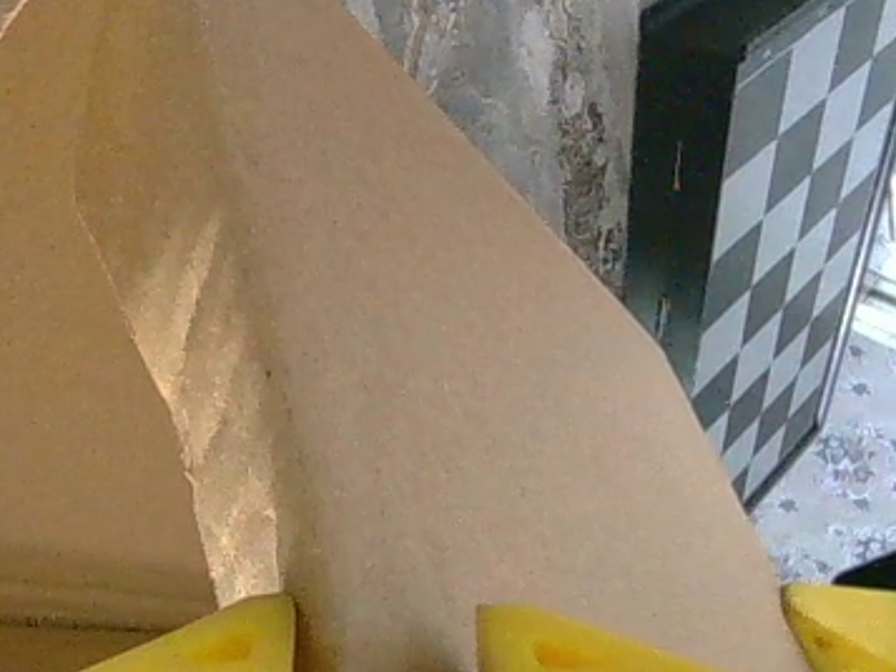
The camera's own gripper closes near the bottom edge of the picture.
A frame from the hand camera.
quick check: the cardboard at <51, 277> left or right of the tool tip My answer: left.
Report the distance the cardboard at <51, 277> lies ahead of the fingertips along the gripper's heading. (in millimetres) Around 125 mm to go.
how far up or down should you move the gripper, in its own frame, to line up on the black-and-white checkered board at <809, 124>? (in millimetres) The gripper should go 46 mm down.
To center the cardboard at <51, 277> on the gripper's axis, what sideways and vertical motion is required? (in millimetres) Shift 73 mm left and 21 mm down.
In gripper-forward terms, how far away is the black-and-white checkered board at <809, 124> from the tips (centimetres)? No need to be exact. 33 cm from the fingertips.
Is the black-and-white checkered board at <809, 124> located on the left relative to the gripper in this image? No.
